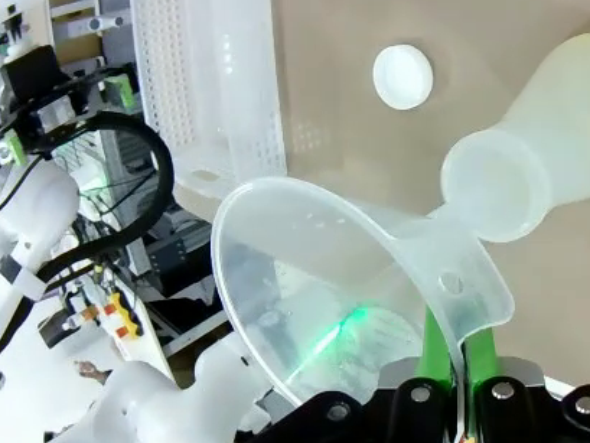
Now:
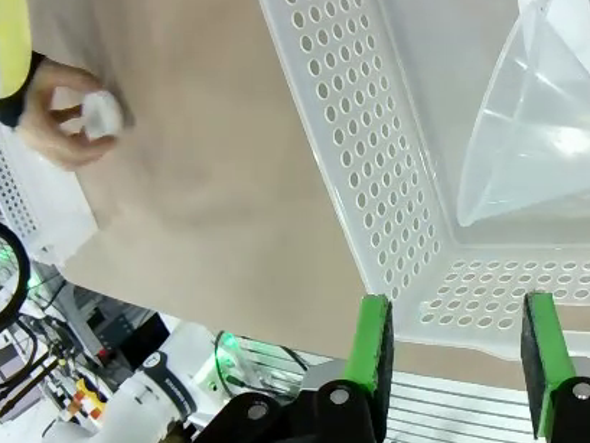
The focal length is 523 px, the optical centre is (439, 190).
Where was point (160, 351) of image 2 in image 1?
[277, 309]
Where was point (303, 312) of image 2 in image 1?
[572, 339]
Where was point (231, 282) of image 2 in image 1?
hidden
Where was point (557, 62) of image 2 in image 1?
out of view
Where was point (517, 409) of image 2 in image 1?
out of view
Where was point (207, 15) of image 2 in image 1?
out of view
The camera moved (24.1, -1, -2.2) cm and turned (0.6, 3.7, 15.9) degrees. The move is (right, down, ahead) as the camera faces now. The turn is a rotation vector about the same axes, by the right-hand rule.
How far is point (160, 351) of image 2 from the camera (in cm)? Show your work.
Same point in image 1: (277, 309)
Lens distortion: too large to triangulate
Estimated depth: about 78.2 cm
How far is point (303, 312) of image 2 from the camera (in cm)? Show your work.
Same point in image 1: (572, 339)
Lens distortion: too large to triangulate
Estimated depth: about 45.3 cm
